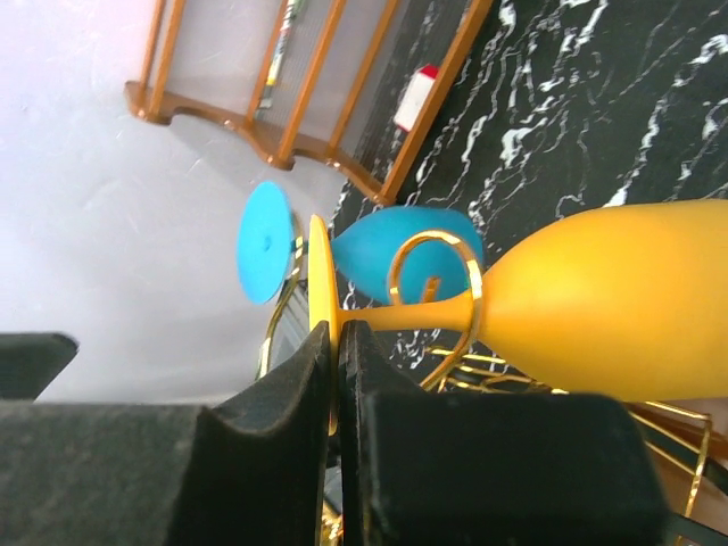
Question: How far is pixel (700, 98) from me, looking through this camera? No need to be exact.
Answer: 13 inches

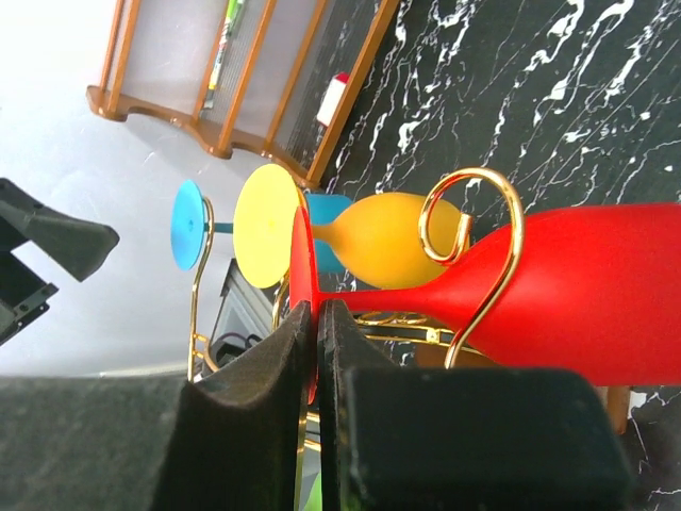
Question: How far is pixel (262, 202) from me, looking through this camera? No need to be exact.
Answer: 10 inches

